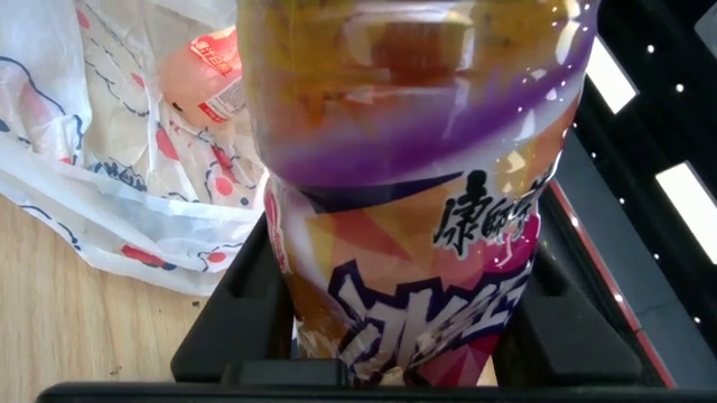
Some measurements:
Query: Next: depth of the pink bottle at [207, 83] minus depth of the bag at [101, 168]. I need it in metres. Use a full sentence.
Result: The pink bottle at [207, 83] is more remote from the camera than the bag at [101, 168] by 0.09 meters.
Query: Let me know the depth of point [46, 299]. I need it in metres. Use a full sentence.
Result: The image puts point [46, 299] at a depth of 0.15 meters.
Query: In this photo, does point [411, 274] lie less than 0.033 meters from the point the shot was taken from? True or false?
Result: False.
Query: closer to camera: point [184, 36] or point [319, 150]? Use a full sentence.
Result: Between point [184, 36] and point [319, 150], the lens is nearest to point [319, 150].
